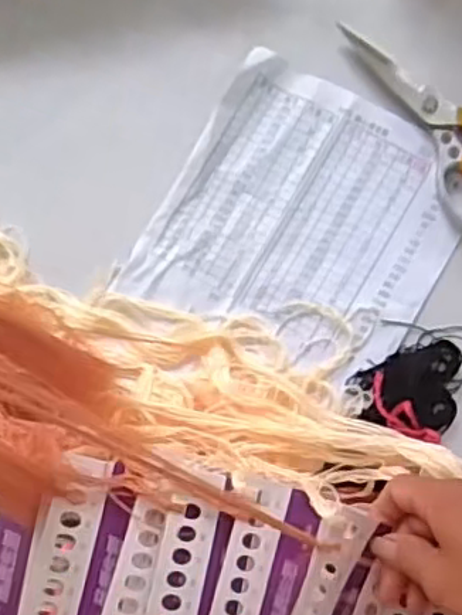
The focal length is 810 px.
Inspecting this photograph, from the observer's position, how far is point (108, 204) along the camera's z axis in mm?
649

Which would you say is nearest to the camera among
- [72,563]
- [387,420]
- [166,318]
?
[72,563]

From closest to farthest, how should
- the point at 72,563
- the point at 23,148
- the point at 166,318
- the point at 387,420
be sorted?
the point at 72,563, the point at 387,420, the point at 166,318, the point at 23,148

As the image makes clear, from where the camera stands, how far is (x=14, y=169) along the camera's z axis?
26.21 inches

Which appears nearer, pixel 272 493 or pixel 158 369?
pixel 272 493

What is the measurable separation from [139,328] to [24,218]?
0.418 ft

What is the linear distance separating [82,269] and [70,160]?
0.310 feet

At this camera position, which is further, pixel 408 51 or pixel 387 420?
pixel 408 51

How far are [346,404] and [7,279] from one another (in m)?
0.264

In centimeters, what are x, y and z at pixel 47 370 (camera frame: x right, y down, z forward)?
(-10.7, 3.8, 48.8)

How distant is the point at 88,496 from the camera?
0.484 meters

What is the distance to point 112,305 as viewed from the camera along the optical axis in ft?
2.018

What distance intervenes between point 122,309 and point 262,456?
0.155 metres

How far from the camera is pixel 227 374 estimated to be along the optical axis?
0.582 m

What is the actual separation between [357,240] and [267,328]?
9.5 cm

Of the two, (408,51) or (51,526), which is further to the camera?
(408,51)

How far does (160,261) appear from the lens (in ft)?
2.038

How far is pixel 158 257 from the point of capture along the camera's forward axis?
0.622 metres

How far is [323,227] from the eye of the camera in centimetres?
61.7

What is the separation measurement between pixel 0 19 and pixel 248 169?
24.0cm

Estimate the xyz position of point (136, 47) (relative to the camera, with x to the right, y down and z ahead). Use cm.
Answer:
(-7.2, -20.0, 68.5)

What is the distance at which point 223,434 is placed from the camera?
1.822ft

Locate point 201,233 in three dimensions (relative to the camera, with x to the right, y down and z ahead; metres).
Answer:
(-0.021, -0.053, 0.625)
